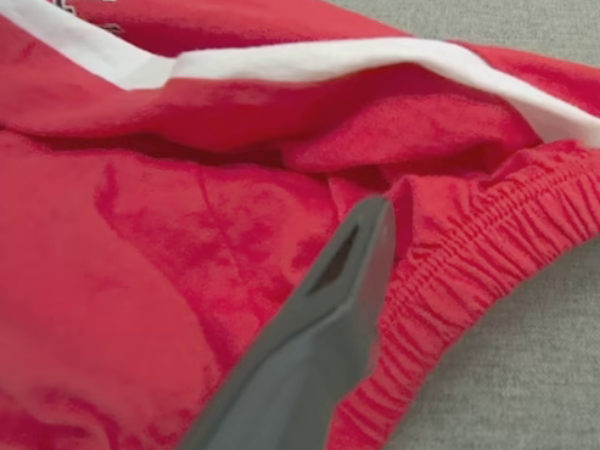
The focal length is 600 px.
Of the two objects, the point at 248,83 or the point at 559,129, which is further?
the point at 248,83

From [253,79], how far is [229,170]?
0.096ft

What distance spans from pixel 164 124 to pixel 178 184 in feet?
0.056

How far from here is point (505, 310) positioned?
0.501 ft

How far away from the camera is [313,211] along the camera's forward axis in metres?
0.166

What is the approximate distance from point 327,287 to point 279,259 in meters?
0.070

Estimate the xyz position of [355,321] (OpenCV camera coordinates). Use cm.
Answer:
(0.8, 1.4, 8.7)

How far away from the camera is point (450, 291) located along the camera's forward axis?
0.131 meters

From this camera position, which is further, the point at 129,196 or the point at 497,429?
the point at 129,196

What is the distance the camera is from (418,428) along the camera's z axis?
141 mm

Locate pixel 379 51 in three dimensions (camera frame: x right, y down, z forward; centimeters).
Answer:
(1.9, -4.3, 14.7)

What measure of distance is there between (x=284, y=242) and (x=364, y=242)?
0.220 feet

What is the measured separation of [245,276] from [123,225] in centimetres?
3.5

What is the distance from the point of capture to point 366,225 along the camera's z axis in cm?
9.9

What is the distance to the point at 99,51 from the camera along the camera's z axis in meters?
0.204

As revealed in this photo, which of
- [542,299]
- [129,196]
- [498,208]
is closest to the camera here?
[498,208]

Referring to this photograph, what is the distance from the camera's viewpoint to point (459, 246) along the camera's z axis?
0.429 ft

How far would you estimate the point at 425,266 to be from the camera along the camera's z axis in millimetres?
133

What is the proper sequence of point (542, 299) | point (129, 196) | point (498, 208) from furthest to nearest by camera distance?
point (129, 196)
point (542, 299)
point (498, 208)

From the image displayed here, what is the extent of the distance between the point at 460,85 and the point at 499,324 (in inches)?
2.46

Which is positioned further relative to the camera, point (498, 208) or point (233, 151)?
point (233, 151)

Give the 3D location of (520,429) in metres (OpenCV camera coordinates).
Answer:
(0.050, 0.048, 0.135)

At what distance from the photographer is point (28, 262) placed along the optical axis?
0.538 feet
